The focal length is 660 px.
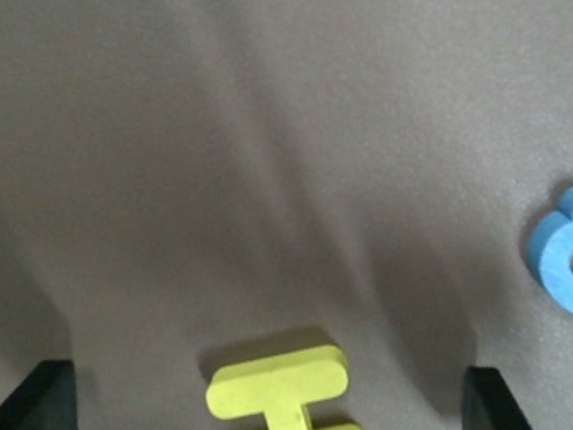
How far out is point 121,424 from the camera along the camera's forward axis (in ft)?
0.532

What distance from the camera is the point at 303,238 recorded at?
0.479 feet

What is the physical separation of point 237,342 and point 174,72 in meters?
0.062

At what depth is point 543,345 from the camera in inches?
5.86

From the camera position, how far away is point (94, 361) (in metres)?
0.158

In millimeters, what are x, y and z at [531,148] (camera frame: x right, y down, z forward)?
(52, -14, 137)

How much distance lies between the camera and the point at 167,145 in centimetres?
14.2

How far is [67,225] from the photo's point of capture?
0.149 metres

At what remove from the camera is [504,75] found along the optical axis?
0.133 m

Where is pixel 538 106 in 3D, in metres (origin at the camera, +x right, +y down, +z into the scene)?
(0.053, -0.023, 0.134)

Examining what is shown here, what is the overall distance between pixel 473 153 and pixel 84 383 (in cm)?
10.3

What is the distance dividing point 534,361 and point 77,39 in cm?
12.3

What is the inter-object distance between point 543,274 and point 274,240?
0.057 metres

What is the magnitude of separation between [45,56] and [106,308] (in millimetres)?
57

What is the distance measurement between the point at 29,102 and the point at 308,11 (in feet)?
0.206

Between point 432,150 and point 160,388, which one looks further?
point 160,388

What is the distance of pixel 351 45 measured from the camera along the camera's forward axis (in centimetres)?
13.3

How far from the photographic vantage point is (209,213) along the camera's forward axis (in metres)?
0.146

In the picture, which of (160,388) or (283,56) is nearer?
(283,56)

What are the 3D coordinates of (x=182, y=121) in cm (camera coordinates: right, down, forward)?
(-2.2, -2.0, 14.0)
